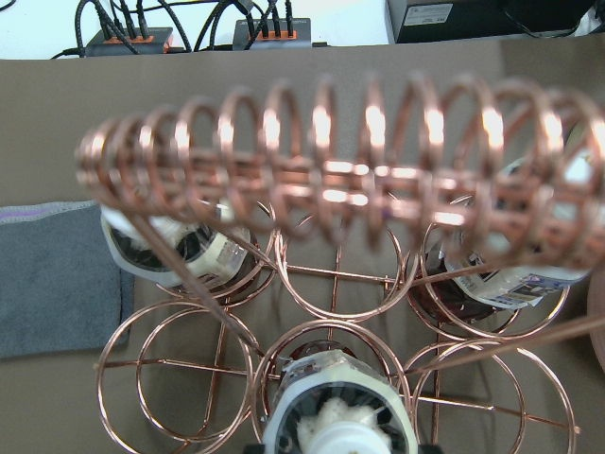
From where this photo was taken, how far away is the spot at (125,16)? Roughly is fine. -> 52 cm
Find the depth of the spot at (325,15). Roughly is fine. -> 55 cm
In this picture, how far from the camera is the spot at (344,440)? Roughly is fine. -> 14 cm
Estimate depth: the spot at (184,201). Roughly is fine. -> 7 cm
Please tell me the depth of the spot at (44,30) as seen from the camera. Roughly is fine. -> 56 cm
